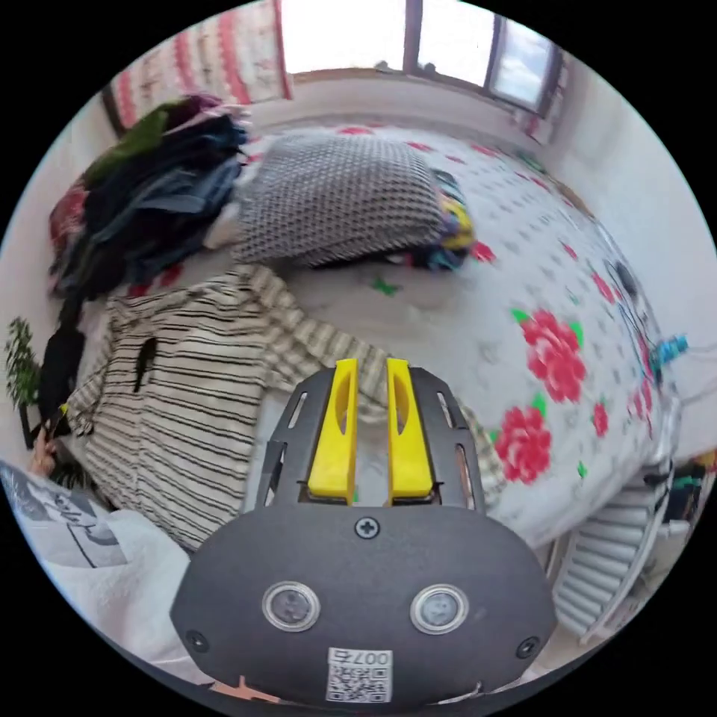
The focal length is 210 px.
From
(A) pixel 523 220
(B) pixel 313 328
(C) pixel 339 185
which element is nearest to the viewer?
(C) pixel 339 185

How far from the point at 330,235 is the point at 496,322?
0.28 metres

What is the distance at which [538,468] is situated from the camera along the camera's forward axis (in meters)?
0.23

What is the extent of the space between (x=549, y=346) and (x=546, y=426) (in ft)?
0.48

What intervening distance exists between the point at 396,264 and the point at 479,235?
0.765 ft

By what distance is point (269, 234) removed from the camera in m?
0.23

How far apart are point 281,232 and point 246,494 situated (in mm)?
349

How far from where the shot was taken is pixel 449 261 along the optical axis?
0.29m

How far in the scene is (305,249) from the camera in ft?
0.83

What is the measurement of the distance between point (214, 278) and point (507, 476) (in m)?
0.60

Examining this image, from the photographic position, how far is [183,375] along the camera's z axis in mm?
268

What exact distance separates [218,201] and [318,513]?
55.1 centimetres

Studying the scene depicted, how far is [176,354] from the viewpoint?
0.27 m

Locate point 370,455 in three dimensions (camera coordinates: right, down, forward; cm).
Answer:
(1.1, 11.1, 24.6)

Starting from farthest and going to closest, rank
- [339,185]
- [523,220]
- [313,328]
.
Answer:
[523,220] → [313,328] → [339,185]

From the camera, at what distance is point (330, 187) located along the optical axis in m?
0.20

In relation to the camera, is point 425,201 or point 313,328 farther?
point 313,328

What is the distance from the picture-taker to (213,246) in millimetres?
326

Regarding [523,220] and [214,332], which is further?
[523,220]

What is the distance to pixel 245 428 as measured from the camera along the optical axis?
0.835 feet

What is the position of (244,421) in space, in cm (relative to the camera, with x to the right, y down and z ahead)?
(-16.2, 7.6, 25.7)

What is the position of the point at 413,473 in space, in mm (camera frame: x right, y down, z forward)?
(17, 35, 63)
